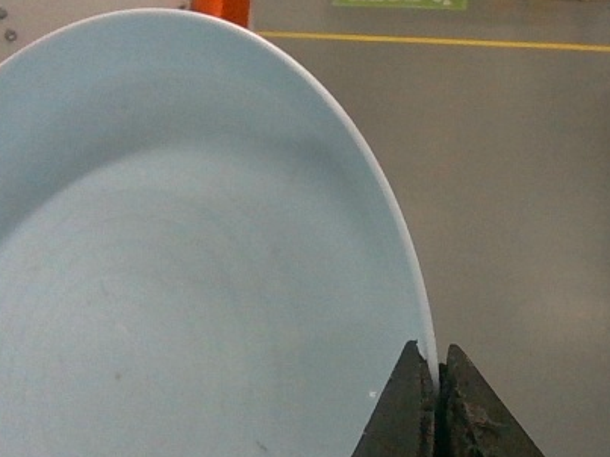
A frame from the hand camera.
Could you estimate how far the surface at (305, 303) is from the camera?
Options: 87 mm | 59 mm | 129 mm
129 mm
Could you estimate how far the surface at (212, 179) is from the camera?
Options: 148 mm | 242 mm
148 mm
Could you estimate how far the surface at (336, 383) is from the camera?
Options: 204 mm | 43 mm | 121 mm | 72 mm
121 mm
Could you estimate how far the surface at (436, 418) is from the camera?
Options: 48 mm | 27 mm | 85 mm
85 mm
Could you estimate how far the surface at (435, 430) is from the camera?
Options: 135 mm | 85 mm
85 mm
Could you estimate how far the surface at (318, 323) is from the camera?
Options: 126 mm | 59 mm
126 mm
